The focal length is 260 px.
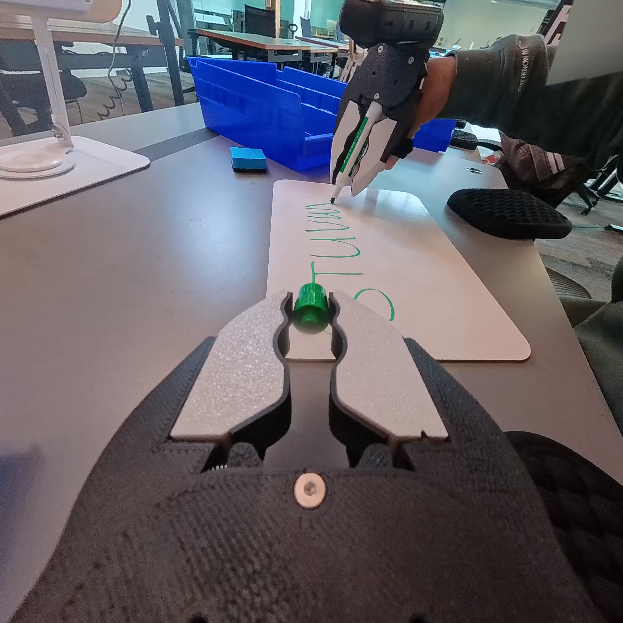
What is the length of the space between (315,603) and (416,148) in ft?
2.588

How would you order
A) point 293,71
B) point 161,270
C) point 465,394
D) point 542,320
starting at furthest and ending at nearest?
point 293,71 → point 542,320 → point 161,270 → point 465,394

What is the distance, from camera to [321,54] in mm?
3905

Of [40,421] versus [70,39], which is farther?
[70,39]

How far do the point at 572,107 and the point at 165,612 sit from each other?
503 millimetres

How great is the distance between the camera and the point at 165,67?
161.25 inches

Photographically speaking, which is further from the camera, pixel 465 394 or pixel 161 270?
pixel 161 270

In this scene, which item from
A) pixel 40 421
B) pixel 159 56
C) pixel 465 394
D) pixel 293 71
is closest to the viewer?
pixel 465 394

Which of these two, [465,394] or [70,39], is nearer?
[465,394]

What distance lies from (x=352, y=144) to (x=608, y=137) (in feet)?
1.009

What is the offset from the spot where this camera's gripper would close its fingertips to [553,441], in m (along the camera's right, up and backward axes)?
(0.147, -0.087, -0.014)

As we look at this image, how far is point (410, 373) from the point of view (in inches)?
3.16

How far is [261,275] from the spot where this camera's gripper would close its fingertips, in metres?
0.119

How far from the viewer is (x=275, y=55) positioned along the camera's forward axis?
9.209 feet

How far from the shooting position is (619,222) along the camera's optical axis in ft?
8.238

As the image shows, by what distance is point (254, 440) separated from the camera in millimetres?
69

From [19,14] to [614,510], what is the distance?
58.9 cm

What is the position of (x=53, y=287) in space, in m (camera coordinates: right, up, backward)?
(-0.206, 0.020, -0.208)

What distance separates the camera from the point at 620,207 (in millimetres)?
2815

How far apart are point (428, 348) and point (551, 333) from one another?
0.446 ft

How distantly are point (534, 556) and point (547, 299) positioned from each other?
0.325 metres

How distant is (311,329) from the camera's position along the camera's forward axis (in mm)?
128

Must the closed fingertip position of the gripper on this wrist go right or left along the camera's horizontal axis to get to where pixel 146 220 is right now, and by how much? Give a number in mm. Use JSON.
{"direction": "left", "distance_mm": 180}

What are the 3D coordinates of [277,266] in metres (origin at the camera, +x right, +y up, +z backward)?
(-0.034, 0.045, -0.261)

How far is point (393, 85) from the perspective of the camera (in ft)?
0.930

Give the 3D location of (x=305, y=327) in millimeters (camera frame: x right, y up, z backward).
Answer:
(-3, -8, -126)

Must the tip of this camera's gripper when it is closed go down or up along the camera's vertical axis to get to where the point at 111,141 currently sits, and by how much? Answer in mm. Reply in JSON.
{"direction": "up", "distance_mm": 266}
